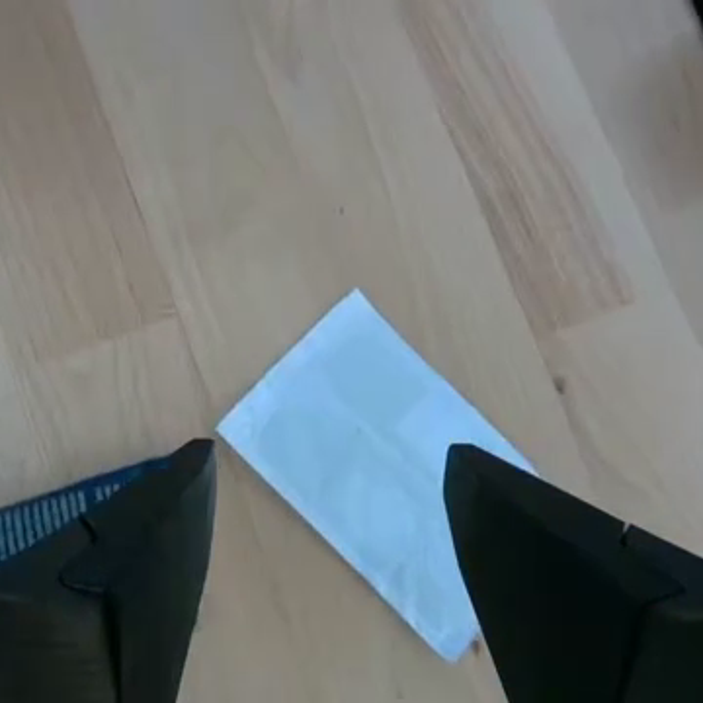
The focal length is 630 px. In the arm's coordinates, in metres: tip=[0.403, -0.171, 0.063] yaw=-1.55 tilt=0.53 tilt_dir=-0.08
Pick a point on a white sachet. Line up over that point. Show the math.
White sachet: pixel (372, 459)
Spot straight below the gripper: (294, 469)
Gap right in the image ≈ 0.021 m
Gap up in the image ≈ 0.003 m
Image right, in the arm's axes = (cos(yaw), sin(yaw)) = (cos(-1.55), sin(-1.55)) = (0.021, -1.000)
Image up, in the arm's axes = (-sin(yaw), cos(yaw)) = (1.000, 0.021)
Move = gap right * image right + gap up * image up = 0.021 * (0.021, -1.000) + 0.003 * (1.000, 0.021) = (0.003, -0.021) m
Goal = tip + move = (0.403, -0.171) + (0.003, -0.021) = (0.406, -0.192) m
Length of the move = sqrt(0.003^2 + (-0.021)^2) = 0.021 m
Already lined up (within 0.02 m)? 0.021 >= 0.02, so no
